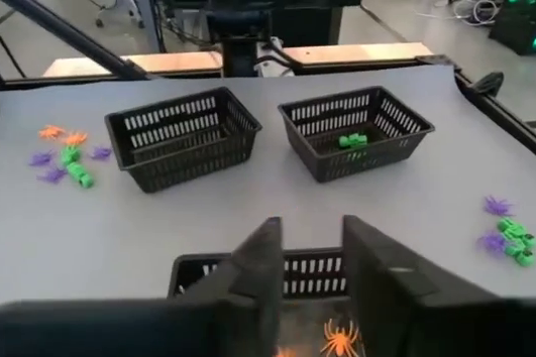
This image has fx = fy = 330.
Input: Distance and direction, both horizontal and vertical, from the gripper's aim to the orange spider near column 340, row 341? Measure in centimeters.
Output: right: 3.6 cm, down: 14.4 cm
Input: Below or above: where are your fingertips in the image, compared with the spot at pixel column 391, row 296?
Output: above
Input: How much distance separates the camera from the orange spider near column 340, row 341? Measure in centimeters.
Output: around 24.6 cm
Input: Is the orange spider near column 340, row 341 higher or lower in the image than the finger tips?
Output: lower
